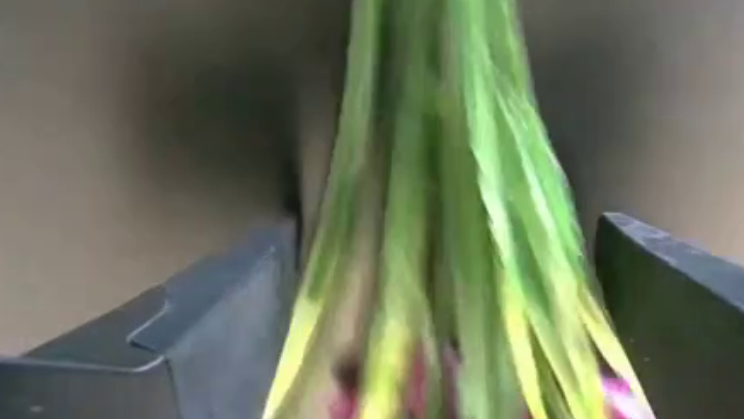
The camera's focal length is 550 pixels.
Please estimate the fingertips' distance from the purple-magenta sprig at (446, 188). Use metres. 0.015 m
